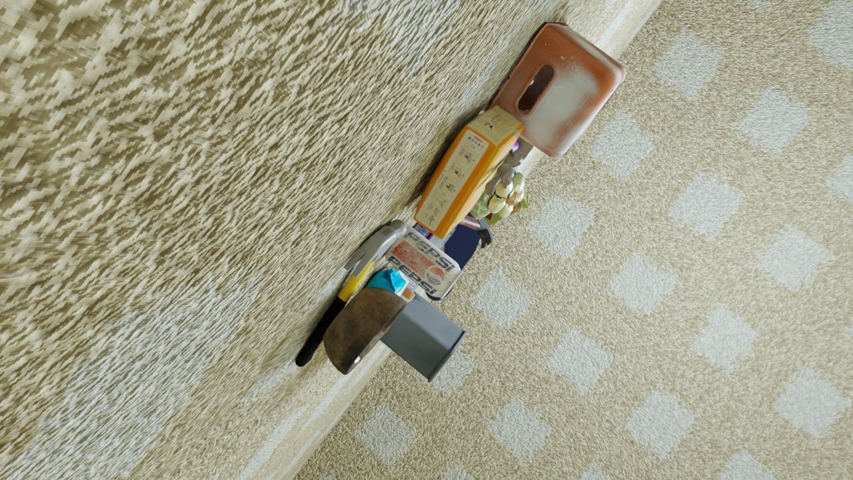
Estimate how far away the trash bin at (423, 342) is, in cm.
141.1
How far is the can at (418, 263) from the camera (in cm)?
114.2
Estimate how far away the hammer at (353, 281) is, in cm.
102.3
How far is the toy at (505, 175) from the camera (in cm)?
100.6
